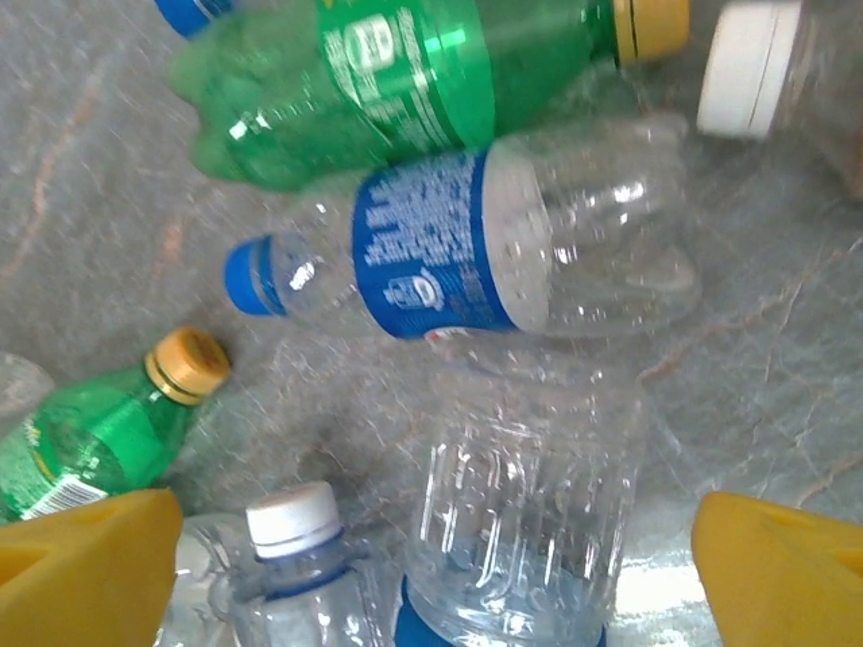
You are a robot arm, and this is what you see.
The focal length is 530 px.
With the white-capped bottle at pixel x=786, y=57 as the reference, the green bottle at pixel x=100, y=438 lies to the left in the picture.
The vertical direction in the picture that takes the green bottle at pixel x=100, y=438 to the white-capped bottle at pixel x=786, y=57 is up.
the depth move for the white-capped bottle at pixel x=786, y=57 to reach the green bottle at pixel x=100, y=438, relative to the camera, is farther
